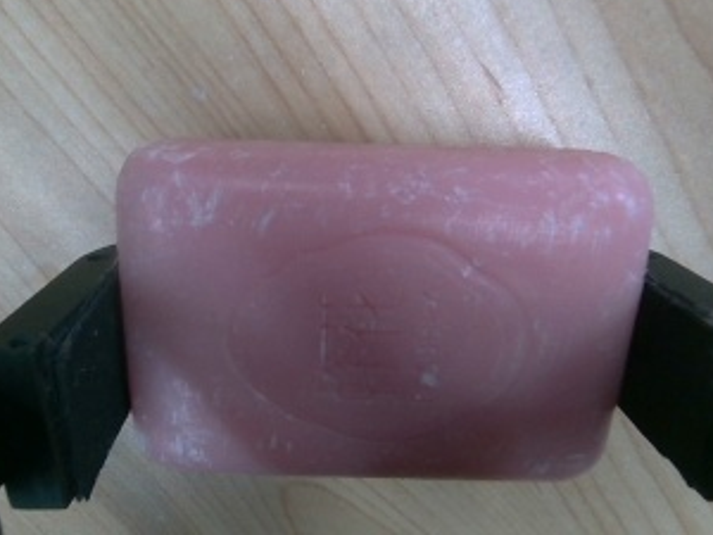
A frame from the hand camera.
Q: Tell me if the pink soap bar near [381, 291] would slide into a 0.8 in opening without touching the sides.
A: no
